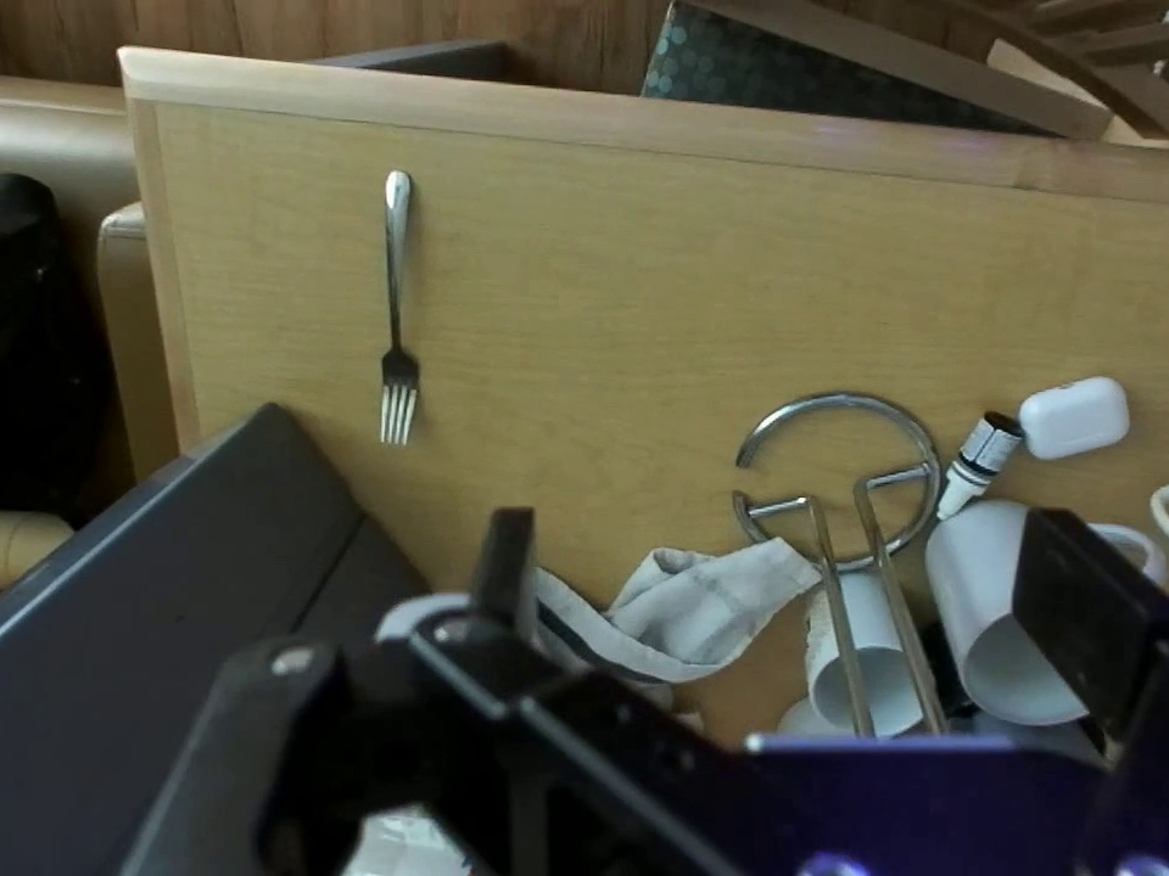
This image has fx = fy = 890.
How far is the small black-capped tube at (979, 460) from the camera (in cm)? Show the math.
True span: about 8.1 cm
Endpoints: (939, 519), (1008, 419)
Span in pixels = sqrt((1008 - 939)^2 + (519 - 419)^2) = 121 px
Distance = focal length * true span / span in pixels = 890 * 8.1 / 121 = 59.6 cm
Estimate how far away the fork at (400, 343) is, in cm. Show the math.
True span: about 18.5 cm
Endpoints: (399, 445), (404, 172)
Span in pixels = sqrt((404 - 399)^2 + (445 - 172)^2) = 273 px
Distance = focal length * true span / span in pixels = 890 * 18.5 / 273 = 60.3 cm
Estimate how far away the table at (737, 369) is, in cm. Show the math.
True span: about 29.5 cm
Endpoints: (719, 550), (763, 112)
Span in pixels = sqrt((763 - 719)^2 + (550 - 112)^2) = 440 px
Distance = focal length * true span / span in pixels = 890 * 29.5 / 440 = 59.7 cm
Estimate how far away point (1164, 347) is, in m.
0.538
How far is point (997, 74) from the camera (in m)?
0.774
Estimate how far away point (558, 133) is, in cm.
50.9
